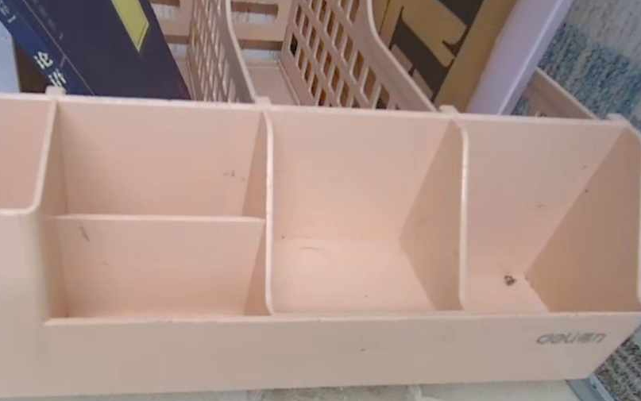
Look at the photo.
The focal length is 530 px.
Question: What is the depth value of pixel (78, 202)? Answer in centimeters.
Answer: The camera is 21 centimeters from pixel (78, 202).

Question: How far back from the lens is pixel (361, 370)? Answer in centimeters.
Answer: Roughly 23 centimeters.

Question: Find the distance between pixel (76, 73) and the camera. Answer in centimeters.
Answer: The camera is 20 centimeters from pixel (76, 73).

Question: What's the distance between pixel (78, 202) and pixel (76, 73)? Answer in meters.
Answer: Around 0.05 meters, point to point.

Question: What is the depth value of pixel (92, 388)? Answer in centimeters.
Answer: Its depth is about 19 centimeters.

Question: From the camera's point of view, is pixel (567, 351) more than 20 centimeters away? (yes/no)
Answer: Yes.

